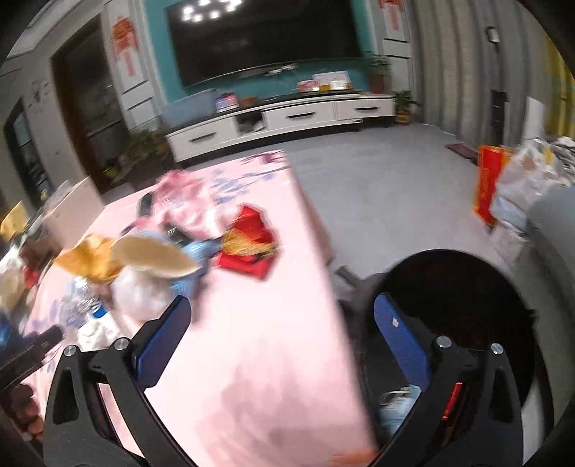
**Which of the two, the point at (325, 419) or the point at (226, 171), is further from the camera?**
the point at (226, 171)

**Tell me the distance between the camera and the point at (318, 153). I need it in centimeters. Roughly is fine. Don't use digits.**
one hundred forty-nine centimetres

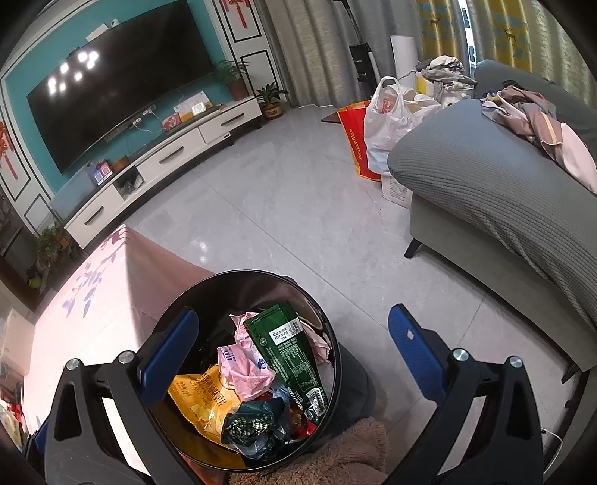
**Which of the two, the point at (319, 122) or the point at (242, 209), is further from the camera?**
the point at (319, 122)

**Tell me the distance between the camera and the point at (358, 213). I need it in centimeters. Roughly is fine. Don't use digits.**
eighty-eight centimetres

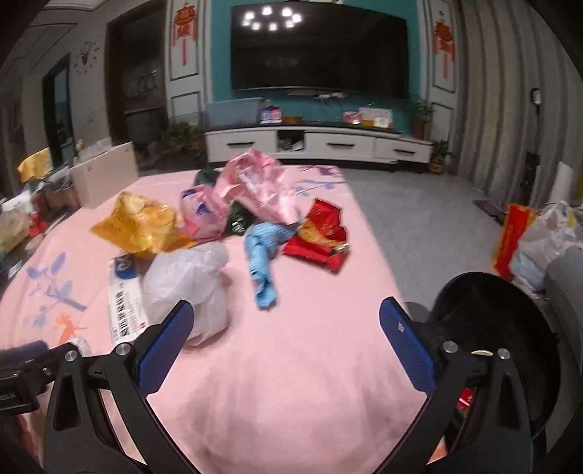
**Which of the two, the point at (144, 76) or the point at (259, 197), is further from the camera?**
the point at (144, 76)

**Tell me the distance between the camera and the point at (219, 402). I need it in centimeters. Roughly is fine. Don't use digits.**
twelve centimetres

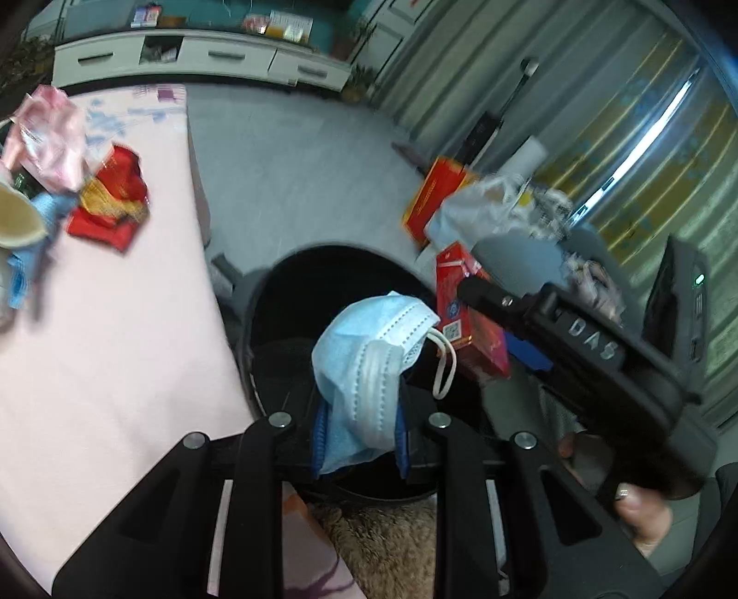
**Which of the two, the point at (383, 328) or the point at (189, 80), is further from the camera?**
the point at (189, 80)

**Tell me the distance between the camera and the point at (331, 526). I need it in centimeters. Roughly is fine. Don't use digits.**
fifteen centimetres

